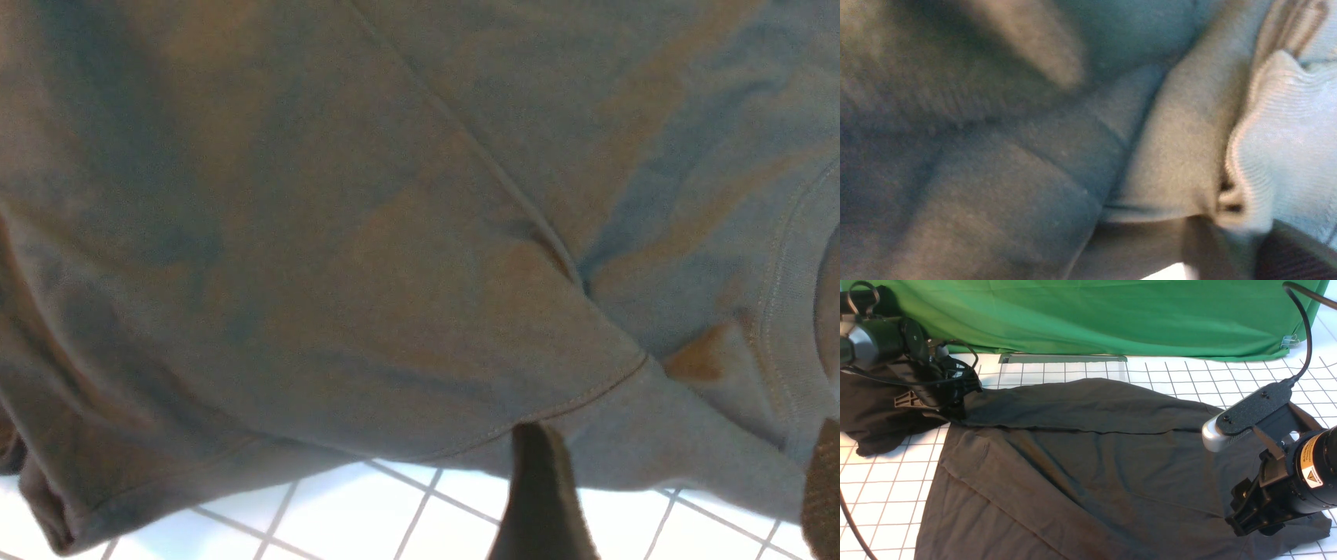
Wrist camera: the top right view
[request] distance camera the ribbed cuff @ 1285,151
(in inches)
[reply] The depth is 4.1 in.
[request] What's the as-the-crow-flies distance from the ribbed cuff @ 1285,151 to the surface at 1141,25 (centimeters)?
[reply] About 5.5 cm.
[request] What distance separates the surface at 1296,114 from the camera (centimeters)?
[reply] Approximately 10.1 cm.
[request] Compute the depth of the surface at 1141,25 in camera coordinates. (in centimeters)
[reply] That's 8.8 cm.
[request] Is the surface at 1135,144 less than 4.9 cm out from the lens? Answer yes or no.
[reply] No.
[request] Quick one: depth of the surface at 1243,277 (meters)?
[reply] Somewhere near 0.085 m.
